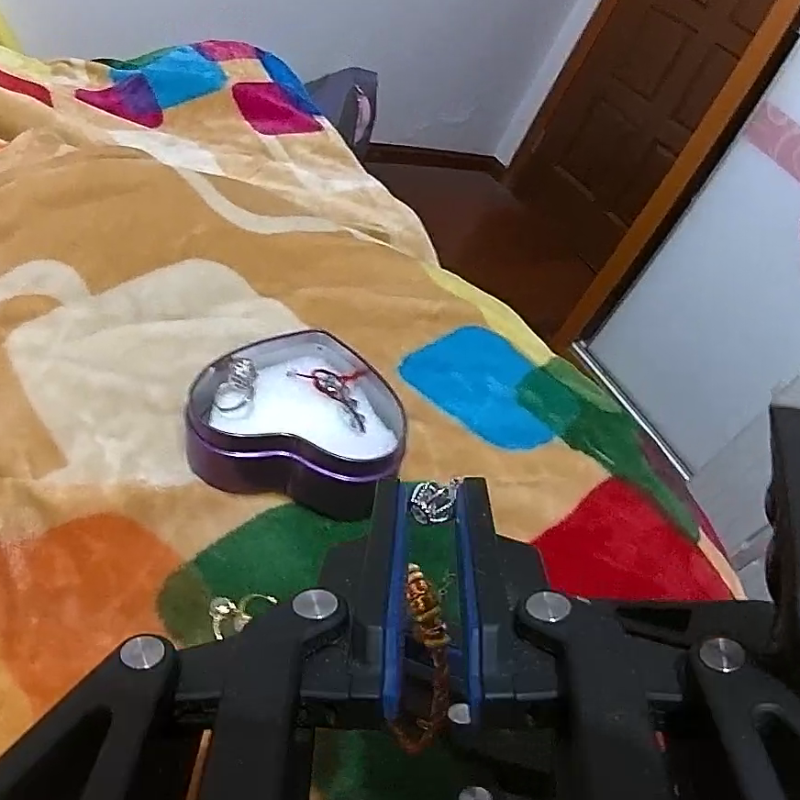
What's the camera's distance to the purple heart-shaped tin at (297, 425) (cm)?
24.7 cm
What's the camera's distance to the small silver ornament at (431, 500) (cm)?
12.4 cm
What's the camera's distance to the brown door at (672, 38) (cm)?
164.8 cm
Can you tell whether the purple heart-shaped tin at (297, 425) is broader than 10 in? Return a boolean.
false
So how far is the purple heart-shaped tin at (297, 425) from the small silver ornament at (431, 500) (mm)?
137 mm
